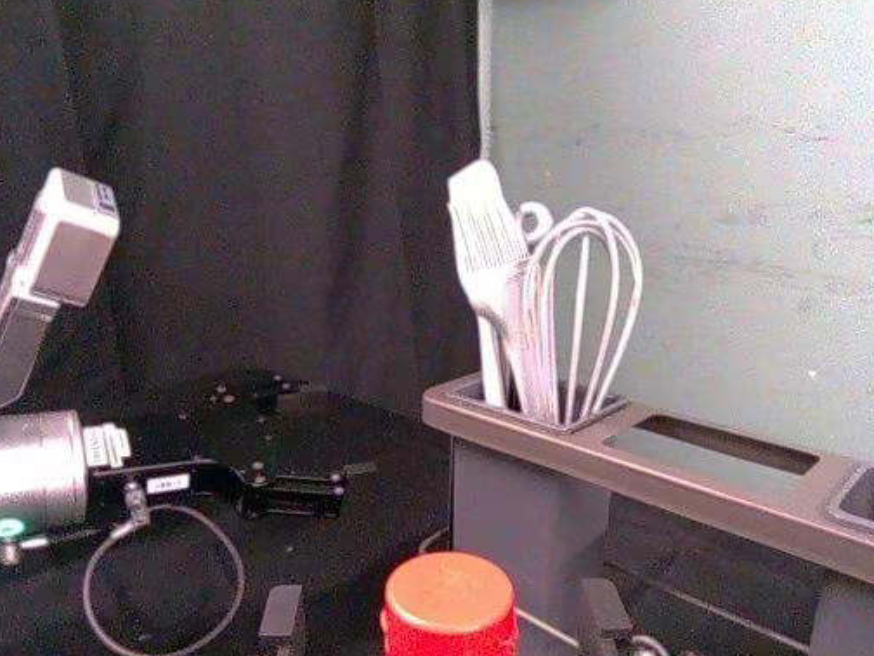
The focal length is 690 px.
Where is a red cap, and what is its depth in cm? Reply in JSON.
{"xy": [448, 616], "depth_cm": 14.2}
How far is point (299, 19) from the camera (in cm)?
77.7
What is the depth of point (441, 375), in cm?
96.2
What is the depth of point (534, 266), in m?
0.276
